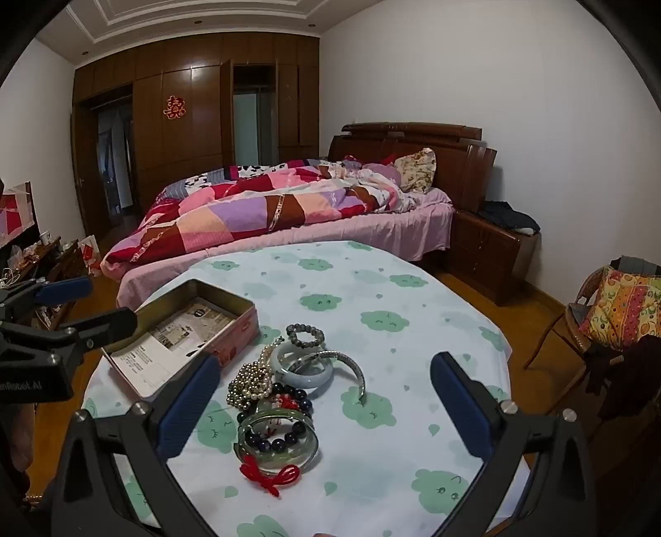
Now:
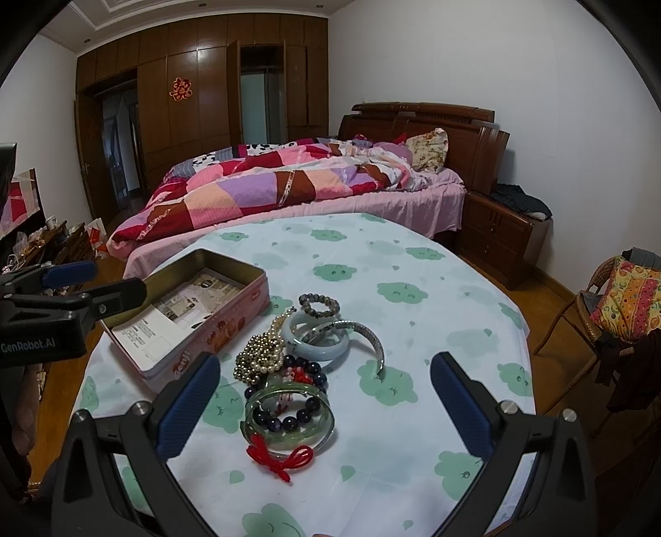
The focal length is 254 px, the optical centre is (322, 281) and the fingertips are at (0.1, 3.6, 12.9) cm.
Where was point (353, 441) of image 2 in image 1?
[335, 460]
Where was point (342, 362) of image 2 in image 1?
[326, 389]
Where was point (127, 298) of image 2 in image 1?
[117, 330]
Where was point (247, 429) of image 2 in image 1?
[239, 450]
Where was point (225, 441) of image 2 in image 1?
[220, 460]
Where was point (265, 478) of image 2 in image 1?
[256, 493]
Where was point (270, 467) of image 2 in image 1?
[261, 483]
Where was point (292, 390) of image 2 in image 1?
[280, 416]
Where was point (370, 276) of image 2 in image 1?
[354, 306]
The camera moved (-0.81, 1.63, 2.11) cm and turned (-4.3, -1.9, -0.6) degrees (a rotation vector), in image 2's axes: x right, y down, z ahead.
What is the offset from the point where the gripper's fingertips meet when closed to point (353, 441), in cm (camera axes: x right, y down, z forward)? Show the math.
In image 1: (335, 460)
Lens distortion: too large to triangulate
Depth ~ 17.8 cm
Right of the camera ~ 2.5 cm
Down from the camera ~ 13.1 cm
Offset = (right, down, depth) - fingertips = (2.5, 13.1, 17.8) - (0.1, 3.6, 12.9) = (2.4, 9.5, 4.9) cm
Would the fingertips close on that exact spot? no
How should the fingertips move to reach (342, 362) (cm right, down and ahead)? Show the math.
In image 1: (326, 389)
Lens distortion: small
Corrected for the turn = (326, 389) rotated by (4.3, 1.9, 0.6) degrees = (333, 367)
Parallax in x = 333 - 342 = -9 px, too small to triangulate
Depth ~ 25.3 cm
Right of the camera ~ 2.0 cm
Down from the camera ~ 8.3 cm
Offset = (right, down, depth) - fingertips = (2.0, 8.3, 25.3) - (0.1, 3.6, 12.9) = (1.9, 4.7, 12.4) cm
Would the fingertips close on that exact spot? no
